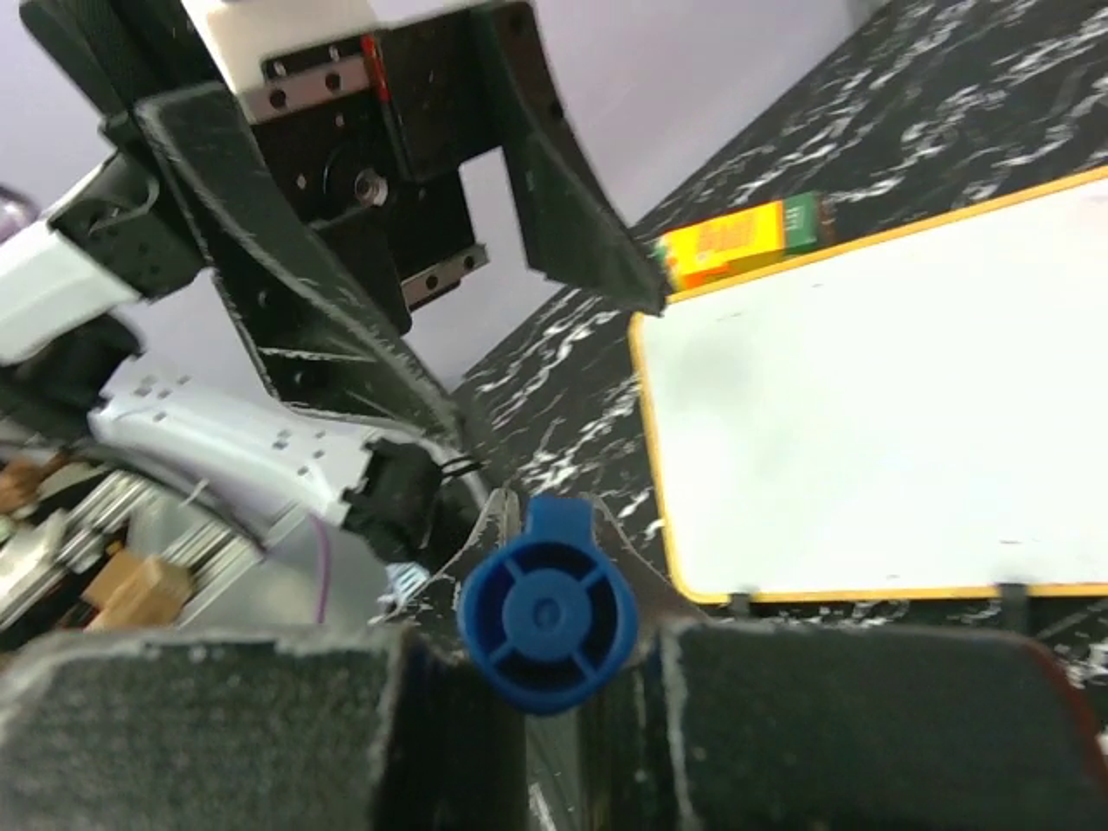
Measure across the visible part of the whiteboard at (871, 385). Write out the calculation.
Real size ≈ 21.0 cm
Opposite edges: (869, 240), (876, 597)
Size in pixels = √((876 − 869)² + (597 − 240)²) = 357 px
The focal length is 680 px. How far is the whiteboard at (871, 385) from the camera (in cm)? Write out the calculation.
Depth = focal length × real size / size in pixels = 680 × 21.0 / 357 = 40.0 cm
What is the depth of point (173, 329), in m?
0.727
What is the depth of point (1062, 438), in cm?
34.5
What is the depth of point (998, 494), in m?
0.362
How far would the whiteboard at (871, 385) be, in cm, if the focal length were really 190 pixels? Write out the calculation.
Depth = focal length × real size / size in pixels = 190 × 21.0 / 357 = 11.2 cm
